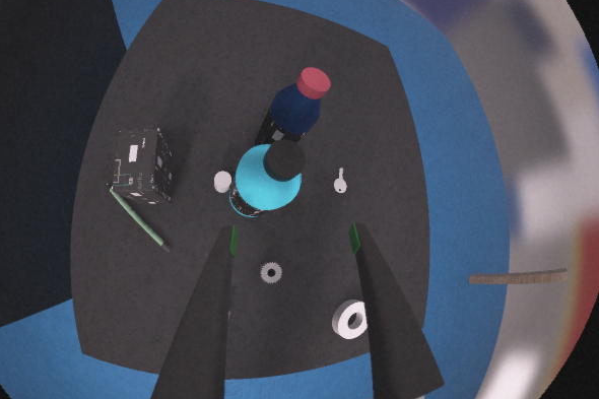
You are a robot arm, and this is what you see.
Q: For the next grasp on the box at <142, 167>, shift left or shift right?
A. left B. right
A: A
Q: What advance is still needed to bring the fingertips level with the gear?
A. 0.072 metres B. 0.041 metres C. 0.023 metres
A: B
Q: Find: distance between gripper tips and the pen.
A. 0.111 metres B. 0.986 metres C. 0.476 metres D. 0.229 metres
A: D
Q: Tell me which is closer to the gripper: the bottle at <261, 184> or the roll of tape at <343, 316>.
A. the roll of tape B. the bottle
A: B
